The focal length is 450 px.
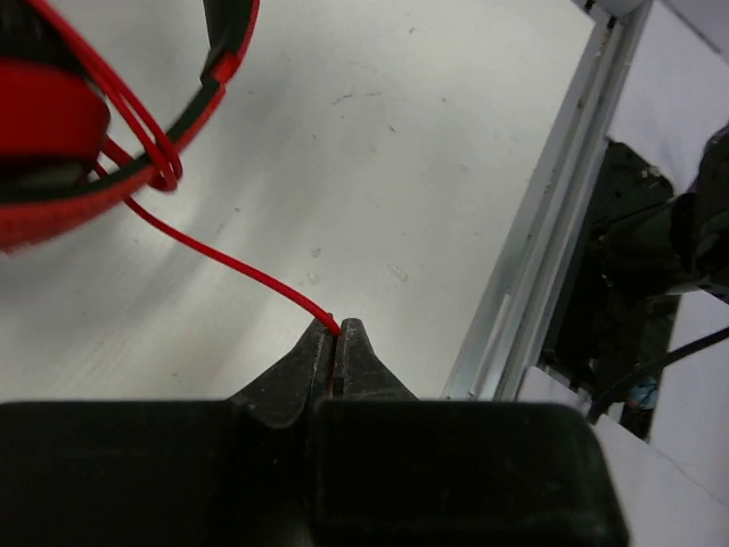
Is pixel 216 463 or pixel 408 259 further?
pixel 408 259

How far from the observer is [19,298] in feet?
0.65

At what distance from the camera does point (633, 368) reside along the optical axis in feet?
1.01

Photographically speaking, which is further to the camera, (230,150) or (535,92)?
(535,92)

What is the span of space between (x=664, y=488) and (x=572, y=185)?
0.23 m

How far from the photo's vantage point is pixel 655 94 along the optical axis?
0.40 meters

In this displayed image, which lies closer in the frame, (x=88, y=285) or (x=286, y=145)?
(x=88, y=285)

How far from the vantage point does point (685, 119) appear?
15.91 inches

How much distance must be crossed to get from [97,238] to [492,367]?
23.5cm

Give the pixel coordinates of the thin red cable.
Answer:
(218, 256)

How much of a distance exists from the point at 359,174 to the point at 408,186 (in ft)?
0.11

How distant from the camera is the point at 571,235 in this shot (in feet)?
1.07

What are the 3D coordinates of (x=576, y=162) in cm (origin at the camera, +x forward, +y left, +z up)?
(35.6, -17.7, 9.3)

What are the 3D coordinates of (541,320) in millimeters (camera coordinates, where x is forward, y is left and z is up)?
(302, -126, -29)

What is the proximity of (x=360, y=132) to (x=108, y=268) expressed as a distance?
6.45 inches

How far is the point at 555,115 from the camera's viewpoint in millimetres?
350

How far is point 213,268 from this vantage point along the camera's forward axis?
0.23m

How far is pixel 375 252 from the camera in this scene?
26.7cm
